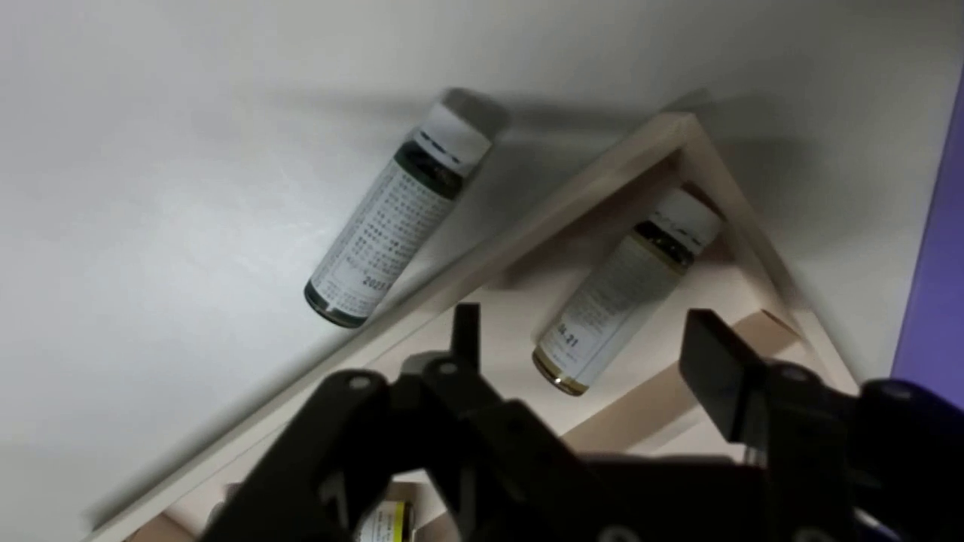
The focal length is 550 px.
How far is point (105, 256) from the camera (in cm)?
19.3
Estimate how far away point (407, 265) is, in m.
0.18
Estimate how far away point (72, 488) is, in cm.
22.3
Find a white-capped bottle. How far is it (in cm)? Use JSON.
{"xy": [620, 294], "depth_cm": 18.3}
